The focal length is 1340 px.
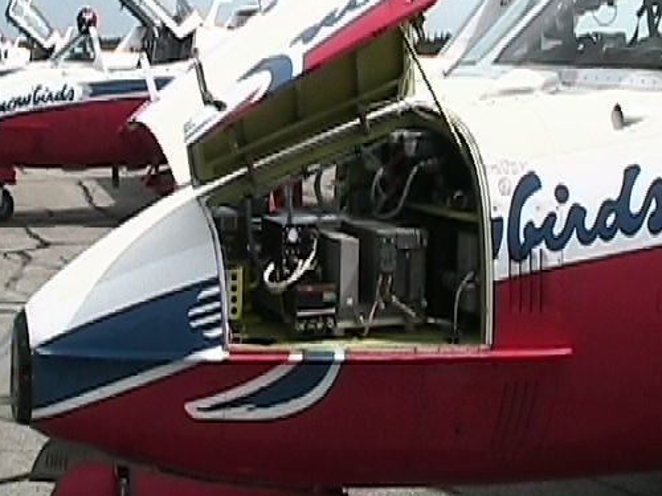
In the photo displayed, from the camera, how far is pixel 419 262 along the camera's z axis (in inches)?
161

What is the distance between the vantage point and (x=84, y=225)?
1514 cm

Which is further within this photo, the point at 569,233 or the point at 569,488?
the point at 569,488

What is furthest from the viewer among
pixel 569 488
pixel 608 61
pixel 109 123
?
pixel 109 123

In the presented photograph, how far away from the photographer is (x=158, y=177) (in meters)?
14.8

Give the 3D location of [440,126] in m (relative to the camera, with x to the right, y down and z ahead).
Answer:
(0.34, -0.37, 4.13)

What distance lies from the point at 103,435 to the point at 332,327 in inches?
28.6

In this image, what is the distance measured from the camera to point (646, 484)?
6275 millimetres

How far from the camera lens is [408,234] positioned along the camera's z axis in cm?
405

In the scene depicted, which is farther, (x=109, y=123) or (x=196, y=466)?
(x=109, y=123)

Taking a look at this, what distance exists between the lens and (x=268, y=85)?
12.1 feet

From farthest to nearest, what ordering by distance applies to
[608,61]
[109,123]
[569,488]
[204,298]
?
[109,123] > [569,488] > [608,61] > [204,298]

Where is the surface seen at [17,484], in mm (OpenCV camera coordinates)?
(-1436, 1087, 6139)

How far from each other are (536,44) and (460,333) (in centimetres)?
142

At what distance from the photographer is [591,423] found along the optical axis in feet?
13.3

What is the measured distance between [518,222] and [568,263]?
19 centimetres

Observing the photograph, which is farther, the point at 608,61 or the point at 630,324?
the point at 608,61

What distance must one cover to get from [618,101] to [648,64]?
395 millimetres

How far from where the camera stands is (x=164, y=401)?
3654 mm

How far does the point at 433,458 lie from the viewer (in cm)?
393

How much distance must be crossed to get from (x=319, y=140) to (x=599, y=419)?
1.18 m

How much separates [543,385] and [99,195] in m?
15.2

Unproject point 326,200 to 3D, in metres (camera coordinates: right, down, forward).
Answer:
(-0.02, -0.17, 4.69)
